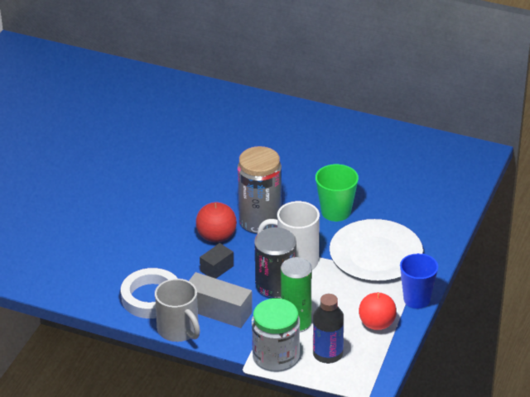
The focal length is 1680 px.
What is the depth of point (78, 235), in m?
3.157
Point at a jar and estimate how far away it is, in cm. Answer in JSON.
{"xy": [258, 187], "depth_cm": 307.9}
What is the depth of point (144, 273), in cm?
303.6
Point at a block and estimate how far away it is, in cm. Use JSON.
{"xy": [222, 300], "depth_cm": 293.6}
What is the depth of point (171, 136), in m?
3.391
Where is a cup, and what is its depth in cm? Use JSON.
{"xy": [336, 191], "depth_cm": 311.9}
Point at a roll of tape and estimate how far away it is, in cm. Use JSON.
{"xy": [137, 282], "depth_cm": 303.4}
